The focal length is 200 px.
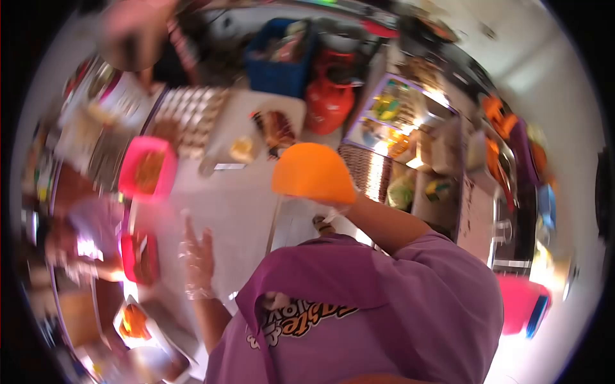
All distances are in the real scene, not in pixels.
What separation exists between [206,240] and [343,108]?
1.026 meters

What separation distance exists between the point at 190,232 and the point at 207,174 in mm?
302

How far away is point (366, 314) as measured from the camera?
0.170 metres

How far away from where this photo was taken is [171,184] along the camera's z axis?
0.532 m

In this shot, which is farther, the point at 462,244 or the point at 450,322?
the point at 462,244

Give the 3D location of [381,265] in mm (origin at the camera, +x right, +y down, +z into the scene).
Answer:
(86, 84, 221)

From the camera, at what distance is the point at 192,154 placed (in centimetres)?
56.0

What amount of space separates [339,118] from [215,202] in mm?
904

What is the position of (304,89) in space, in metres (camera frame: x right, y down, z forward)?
(-0.039, -0.631, 1.030)

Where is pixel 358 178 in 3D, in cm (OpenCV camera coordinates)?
(34.1, -13.4, 139.6)

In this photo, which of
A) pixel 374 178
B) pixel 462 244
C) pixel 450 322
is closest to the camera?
pixel 450 322

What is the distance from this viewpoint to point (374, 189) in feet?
4.566

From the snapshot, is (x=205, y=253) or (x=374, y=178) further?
(x=374, y=178)

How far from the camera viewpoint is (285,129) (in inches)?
24.33

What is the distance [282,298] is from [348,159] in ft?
4.339

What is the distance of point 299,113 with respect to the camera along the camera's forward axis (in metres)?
0.646

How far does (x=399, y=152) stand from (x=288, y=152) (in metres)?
1.186

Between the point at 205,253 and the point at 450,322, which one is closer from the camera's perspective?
the point at 450,322

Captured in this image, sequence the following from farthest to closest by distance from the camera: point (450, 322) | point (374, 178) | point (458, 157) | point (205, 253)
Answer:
1. point (374, 178)
2. point (458, 157)
3. point (205, 253)
4. point (450, 322)

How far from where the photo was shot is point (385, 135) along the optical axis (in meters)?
1.206

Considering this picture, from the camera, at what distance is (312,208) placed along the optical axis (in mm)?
1297

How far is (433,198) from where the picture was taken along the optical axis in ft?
2.887

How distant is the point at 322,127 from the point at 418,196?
2.421ft
